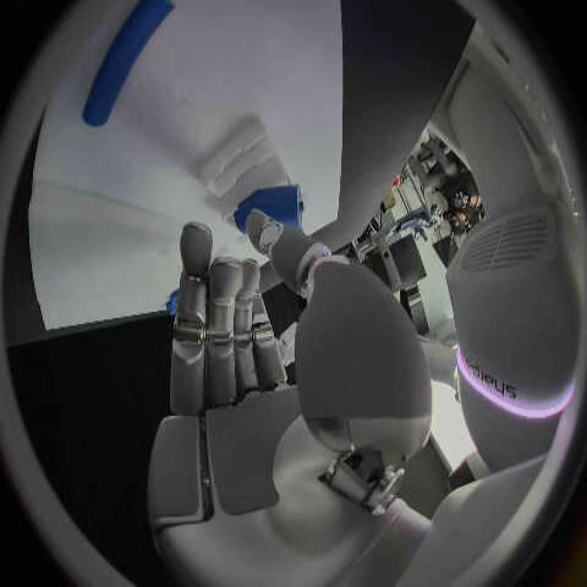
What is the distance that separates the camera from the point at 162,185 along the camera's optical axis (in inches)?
3.57

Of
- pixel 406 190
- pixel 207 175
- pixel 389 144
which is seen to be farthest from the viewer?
pixel 406 190

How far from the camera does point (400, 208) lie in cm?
223.2

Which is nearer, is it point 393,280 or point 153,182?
point 153,182

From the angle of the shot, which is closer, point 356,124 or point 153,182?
point 153,182

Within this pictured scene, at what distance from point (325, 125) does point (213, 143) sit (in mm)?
95

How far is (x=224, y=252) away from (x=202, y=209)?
3.64 inches

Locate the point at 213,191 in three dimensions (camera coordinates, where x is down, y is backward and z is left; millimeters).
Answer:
(-67, -117, 62)

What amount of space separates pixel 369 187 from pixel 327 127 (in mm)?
203

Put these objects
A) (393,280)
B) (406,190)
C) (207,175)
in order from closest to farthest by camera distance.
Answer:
(207,175) < (393,280) < (406,190)

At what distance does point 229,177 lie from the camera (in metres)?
0.118

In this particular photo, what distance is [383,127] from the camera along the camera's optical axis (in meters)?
0.135

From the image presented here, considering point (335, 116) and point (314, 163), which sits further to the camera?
point (314, 163)

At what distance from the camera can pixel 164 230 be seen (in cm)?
12.9

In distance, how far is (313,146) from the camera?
13.2 cm

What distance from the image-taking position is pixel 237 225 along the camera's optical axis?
14.3 cm

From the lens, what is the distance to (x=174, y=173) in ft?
0.293

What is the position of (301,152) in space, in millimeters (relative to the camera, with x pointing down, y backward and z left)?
(-106, -133, -12)

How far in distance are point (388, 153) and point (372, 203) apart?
18.4cm

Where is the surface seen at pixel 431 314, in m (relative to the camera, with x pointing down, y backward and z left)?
(0.365, -2.658, -2.940)

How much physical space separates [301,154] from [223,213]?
0.092 metres

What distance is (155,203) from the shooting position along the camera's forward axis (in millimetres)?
99

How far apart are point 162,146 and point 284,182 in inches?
4.76
